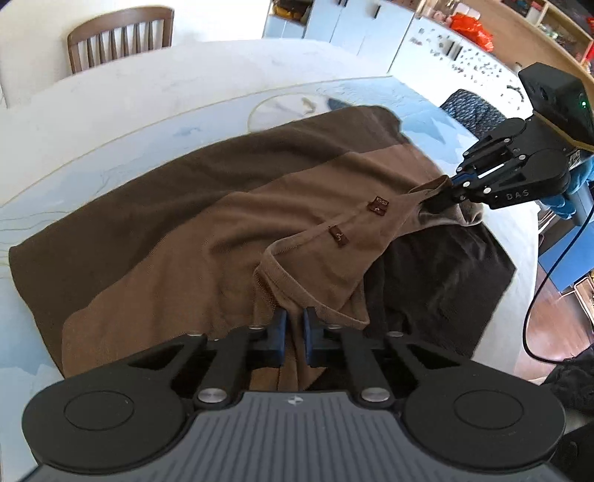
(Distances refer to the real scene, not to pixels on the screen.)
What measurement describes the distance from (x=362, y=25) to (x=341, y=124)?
223.0 cm

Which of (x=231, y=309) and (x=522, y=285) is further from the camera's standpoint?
(x=522, y=285)

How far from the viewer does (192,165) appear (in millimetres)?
210

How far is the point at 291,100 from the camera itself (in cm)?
34.7

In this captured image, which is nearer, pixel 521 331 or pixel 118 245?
pixel 118 245

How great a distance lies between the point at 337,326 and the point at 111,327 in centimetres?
12.7

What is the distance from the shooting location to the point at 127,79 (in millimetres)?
305

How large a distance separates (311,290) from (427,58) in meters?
2.13

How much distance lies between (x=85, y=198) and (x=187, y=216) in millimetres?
106

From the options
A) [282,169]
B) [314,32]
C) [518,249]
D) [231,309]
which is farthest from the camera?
[314,32]

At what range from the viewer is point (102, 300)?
139mm

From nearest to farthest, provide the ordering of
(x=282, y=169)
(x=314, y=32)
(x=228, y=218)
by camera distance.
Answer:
(x=228, y=218) → (x=282, y=169) → (x=314, y=32)

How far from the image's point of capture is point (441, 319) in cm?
20.1

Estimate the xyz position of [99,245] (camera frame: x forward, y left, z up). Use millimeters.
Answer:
(157, 136, 1)

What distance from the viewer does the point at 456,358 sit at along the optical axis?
0.07 m

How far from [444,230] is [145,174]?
0.29m

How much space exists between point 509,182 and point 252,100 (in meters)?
0.31

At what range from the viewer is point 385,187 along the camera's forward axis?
254 mm

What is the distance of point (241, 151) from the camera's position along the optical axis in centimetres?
23.1

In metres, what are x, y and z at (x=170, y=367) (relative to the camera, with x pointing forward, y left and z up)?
(0.067, 0.035, -0.034)

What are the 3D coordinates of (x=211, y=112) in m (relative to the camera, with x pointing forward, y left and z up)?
(0.287, 0.098, 0.156)

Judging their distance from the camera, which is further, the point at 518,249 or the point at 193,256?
the point at 518,249

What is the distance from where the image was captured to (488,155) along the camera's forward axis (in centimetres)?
20.3
